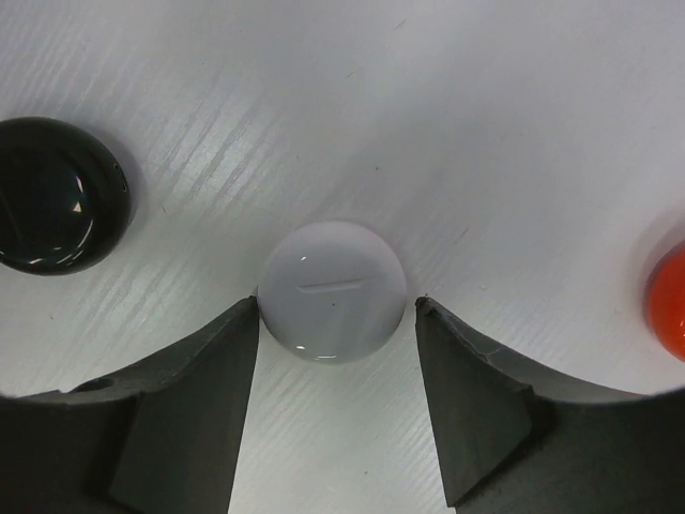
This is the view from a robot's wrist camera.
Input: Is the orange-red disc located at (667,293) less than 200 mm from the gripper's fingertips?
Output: yep
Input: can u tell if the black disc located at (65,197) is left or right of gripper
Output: left
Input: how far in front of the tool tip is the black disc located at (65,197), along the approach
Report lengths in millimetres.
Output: 11 mm
